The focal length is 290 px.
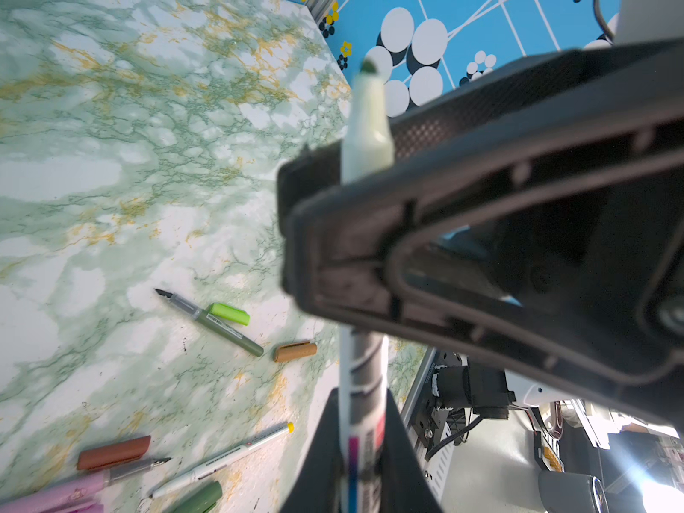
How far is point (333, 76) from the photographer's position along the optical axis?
0.60 m

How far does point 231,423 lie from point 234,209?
22.0cm

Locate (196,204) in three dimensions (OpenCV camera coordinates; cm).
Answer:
(-16.4, -5.7, 33.4)

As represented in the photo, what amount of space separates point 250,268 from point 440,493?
437mm

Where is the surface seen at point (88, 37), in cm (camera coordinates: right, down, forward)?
(-26.6, -21.5, 30.5)

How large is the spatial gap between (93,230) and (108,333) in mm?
86

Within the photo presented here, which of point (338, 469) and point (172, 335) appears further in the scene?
point (172, 335)

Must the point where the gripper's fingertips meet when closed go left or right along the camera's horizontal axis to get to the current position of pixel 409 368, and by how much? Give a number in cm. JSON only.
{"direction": "right", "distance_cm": 11.4}

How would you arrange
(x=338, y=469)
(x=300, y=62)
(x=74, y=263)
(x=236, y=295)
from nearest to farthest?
(x=338, y=469)
(x=74, y=263)
(x=236, y=295)
(x=300, y=62)

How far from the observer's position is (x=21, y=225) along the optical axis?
0.24 meters

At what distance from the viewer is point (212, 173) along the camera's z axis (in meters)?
0.36

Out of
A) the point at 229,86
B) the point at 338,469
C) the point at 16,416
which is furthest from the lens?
the point at 229,86

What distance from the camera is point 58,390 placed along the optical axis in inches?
9.12

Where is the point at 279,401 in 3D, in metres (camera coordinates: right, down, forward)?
(-0.068, 0.151, 0.338)

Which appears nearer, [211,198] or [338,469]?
[338,469]

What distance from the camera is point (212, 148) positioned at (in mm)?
367

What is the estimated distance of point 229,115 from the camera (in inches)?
15.66

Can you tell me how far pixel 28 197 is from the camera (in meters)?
0.25

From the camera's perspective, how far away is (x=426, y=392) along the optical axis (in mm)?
503

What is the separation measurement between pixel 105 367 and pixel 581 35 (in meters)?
0.77

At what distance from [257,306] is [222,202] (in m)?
0.12

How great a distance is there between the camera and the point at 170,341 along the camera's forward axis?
28.5 centimetres

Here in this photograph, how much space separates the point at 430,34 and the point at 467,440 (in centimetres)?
75.9

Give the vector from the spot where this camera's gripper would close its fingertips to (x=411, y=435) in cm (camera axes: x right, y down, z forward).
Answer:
(10.7, 21.5, 36.4)

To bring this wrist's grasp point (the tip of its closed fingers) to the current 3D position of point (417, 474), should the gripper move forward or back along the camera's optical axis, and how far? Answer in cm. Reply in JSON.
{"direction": "back", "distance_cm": 3.3}

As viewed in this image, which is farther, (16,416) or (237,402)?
(237,402)

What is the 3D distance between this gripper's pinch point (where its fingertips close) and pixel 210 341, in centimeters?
25.3
